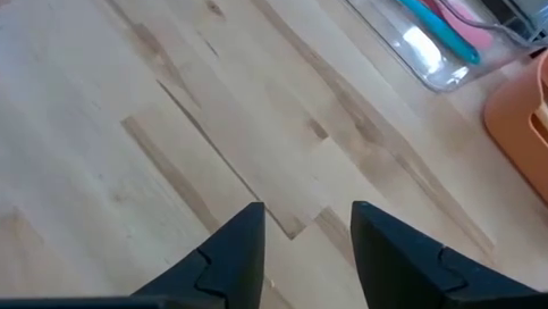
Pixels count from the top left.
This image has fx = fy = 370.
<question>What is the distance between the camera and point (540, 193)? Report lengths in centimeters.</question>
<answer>~35.7 cm</answer>
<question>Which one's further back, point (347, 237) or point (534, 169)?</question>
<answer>Point (534, 169)</answer>
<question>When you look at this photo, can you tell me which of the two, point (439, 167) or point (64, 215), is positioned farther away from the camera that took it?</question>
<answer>Point (439, 167)</answer>
